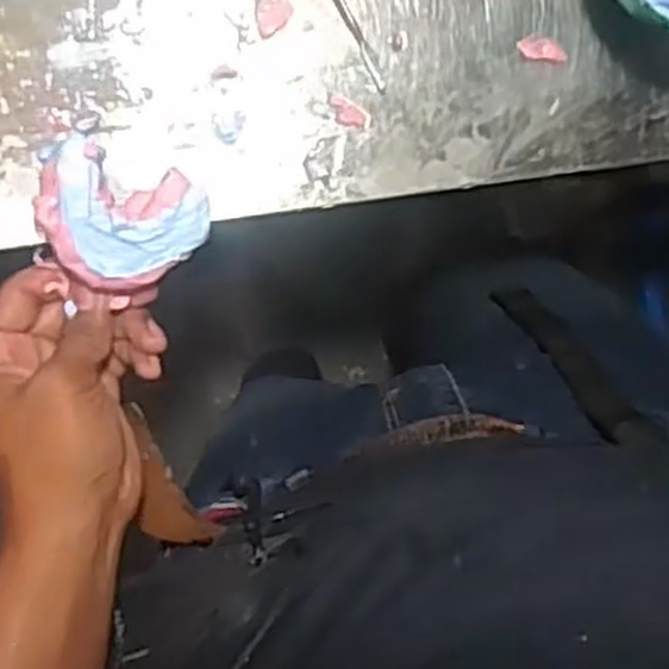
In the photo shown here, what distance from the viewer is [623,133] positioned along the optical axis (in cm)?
51.3

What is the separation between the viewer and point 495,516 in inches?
15.04

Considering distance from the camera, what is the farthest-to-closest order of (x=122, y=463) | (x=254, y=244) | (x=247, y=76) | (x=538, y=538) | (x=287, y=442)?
(x=254, y=244)
(x=287, y=442)
(x=247, y=76)
(x=122, y=463)
(x=538, y=538)

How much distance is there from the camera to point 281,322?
130.9cm

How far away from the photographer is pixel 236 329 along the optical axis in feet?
4.275

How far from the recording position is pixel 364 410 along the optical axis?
1.851ft

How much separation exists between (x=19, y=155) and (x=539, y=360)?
0.330 meters

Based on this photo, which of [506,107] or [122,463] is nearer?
[122,463]

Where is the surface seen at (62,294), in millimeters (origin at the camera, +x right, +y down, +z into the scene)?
(-129, -19, 450)

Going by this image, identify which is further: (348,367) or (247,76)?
(348,367)

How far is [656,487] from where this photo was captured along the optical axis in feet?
1.345

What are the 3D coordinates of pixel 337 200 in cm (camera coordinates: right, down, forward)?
(0.2, -7.1, 49.8)

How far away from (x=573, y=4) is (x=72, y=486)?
13.82 inches

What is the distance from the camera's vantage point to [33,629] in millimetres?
407

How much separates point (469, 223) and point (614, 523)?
94.7 centimetres

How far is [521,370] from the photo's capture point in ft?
1.916

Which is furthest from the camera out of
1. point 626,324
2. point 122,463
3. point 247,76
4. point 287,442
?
point 626,324

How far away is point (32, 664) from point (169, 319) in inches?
34.69

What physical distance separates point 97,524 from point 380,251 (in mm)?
909

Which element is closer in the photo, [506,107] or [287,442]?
[506,107]

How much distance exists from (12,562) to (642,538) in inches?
10.07

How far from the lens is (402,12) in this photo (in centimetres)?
48.7

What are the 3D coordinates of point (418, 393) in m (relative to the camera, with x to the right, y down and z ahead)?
(0.048, 0.033, 0.552)
